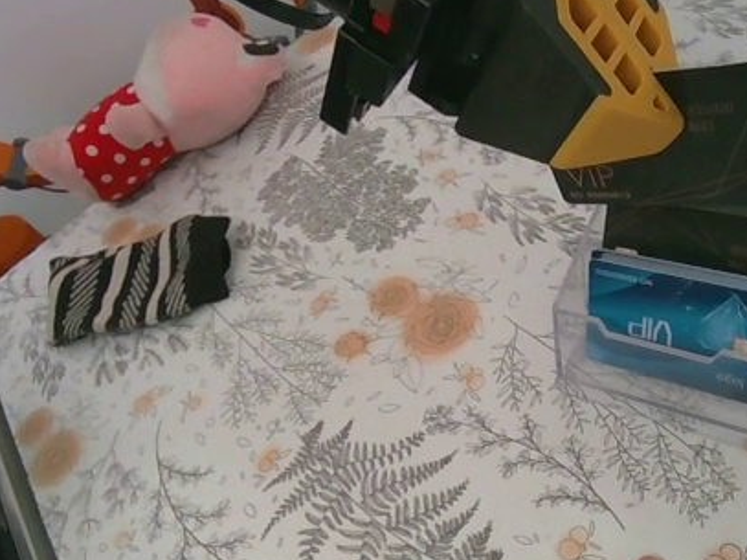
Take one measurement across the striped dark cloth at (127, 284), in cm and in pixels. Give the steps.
Actual size ≈ 14.0 cm
Endpoints: (50, 309), (230, 252)
Size in pixels = √((230 - 50)² + (309 - 252)²) = 189 px
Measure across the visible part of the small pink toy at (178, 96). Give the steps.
Actual size ≈ 17.9 cm
Endpoints: (71, 188), (247, 38)
Size in pixels = √((247 - 71)² + (188 - 38)²) = 231 px
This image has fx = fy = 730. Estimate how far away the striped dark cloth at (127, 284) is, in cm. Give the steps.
Distance from the camera = focal length · actual size / size in pixels = 730 · 14.0 / 189 = 54.1 cm
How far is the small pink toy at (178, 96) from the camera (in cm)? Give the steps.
Distance from the camera = focal length · actual size / size in pixels = 730 · 17.9 / 231 = 56.6 cm
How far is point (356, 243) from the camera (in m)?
0.475
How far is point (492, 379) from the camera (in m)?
0.382
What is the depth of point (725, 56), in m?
0.451
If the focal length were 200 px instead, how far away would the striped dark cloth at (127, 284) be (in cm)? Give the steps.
Distance from the camera = focal length · actual size / size in pixels = 200 · 14.0 / 189 = 14.8 cm
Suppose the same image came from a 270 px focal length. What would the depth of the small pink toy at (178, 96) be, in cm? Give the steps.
Distance from the camera = focal length · actual size / size in pixels = 270 · 17.9 / 231 = 20.9 cm
